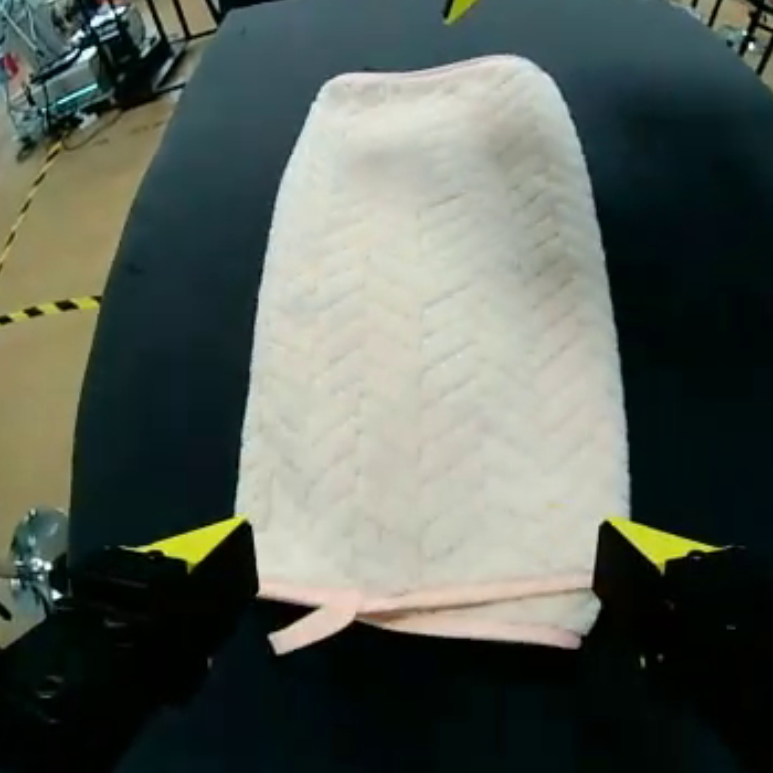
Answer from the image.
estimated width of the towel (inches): 7
